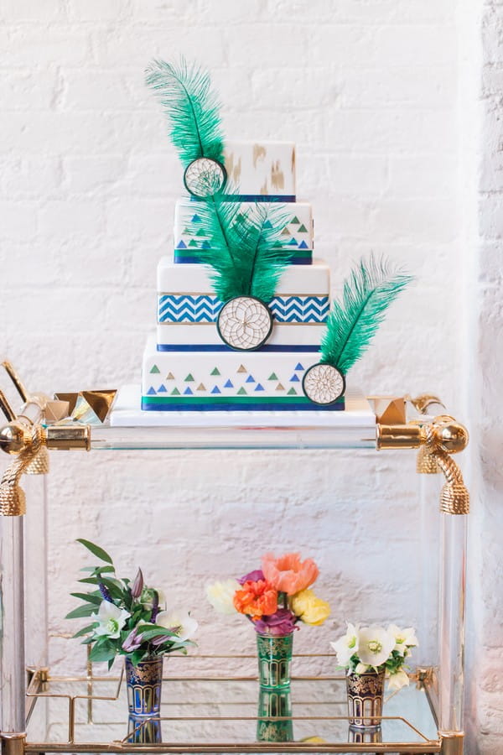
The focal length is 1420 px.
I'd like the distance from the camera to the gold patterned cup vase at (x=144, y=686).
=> Its depth is about 2.23 m.
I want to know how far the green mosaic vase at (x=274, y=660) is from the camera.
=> Approximately 2.31 m.
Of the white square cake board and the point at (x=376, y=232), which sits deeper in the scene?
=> The point at (x=376, y=232) is the more distant one.
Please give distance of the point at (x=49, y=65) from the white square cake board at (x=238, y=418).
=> roughly 0.77 m
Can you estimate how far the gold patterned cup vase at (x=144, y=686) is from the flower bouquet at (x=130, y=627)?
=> Around 0.10 m, point to point.
